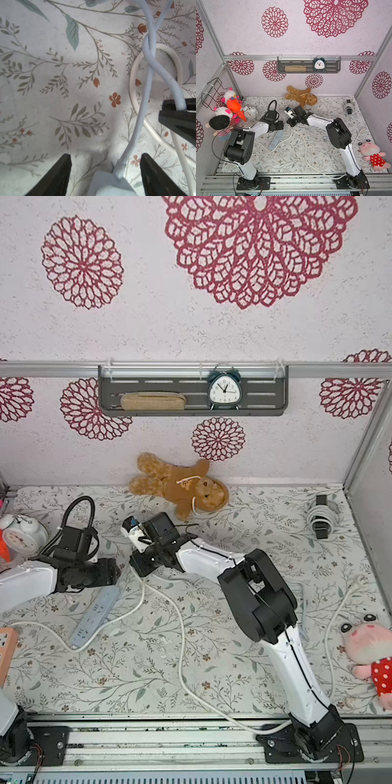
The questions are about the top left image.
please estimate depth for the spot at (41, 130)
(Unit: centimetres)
11.6 cm
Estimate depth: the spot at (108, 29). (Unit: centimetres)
13.5 cm
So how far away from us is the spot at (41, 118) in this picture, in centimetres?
11.7 cm
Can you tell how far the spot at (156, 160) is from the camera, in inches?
5.3 in
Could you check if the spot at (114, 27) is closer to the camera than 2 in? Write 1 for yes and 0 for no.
0
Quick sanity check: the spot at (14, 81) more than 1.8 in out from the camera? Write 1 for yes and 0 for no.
1
